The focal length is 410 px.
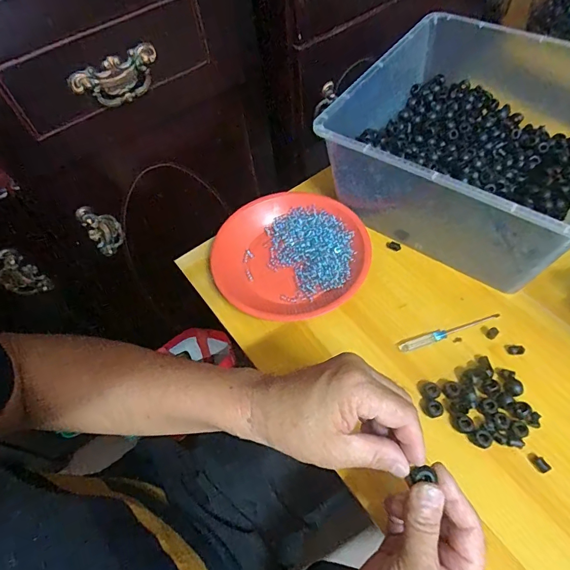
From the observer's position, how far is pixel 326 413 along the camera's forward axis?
0.282 m

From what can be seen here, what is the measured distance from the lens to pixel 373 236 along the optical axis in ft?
1.811

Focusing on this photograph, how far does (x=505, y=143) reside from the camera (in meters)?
0.590

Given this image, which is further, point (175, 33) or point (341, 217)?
point (341, 217)

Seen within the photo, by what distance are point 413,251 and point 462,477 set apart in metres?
0.271

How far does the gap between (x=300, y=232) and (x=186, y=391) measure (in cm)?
29.5

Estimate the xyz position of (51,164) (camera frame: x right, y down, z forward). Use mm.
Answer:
(-264, -136, 461)

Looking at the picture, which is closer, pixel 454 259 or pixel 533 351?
pixel 533 351

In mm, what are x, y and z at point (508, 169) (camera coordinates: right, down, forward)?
(311, -161, 566)

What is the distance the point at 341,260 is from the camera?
51.4 cm

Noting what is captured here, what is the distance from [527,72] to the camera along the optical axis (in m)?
0.699

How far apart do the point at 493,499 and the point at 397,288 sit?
0.239 metres

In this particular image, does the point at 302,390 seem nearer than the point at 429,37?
Yes

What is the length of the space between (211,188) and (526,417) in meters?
0.504

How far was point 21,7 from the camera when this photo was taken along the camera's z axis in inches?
13.69

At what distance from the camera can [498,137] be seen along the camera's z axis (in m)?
0.590

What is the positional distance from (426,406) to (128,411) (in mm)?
290

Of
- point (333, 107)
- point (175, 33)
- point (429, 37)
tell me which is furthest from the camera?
point (429, 37)

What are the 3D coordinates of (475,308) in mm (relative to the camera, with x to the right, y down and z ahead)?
(224, 28, 479)

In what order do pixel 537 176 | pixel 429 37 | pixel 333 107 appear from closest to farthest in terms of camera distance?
1. pixel 333 107
2. pixel 537 176
3. pixel 429 37

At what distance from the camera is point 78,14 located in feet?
1.236

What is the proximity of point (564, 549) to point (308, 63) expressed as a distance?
1.941ft

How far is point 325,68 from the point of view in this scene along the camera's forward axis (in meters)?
0.555
